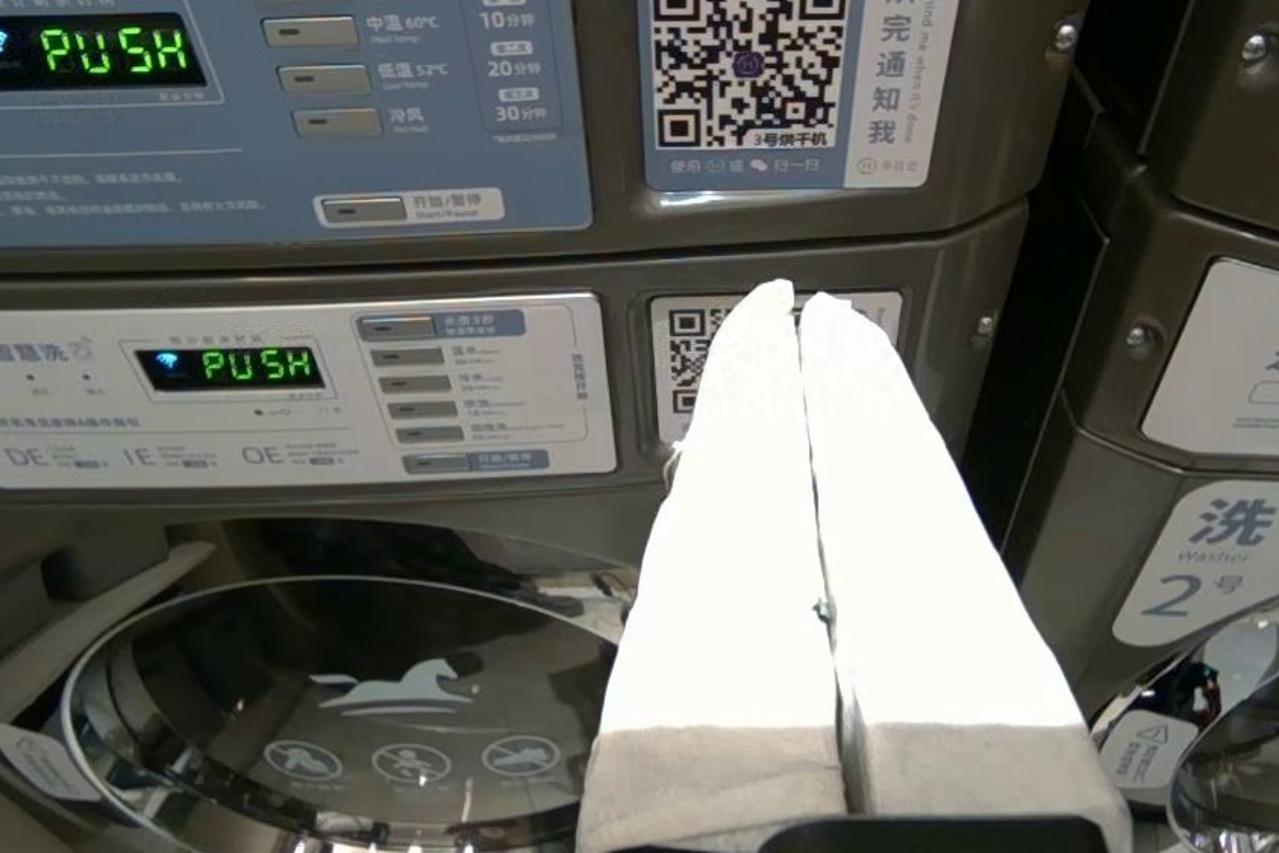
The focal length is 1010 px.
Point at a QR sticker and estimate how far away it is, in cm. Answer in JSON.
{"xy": [747, 26], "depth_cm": 30.9}
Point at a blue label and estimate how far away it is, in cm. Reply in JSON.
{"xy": [41, 94], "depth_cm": 30.7}
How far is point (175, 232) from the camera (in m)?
0.344
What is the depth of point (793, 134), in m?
0.337
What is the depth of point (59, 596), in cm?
54.6
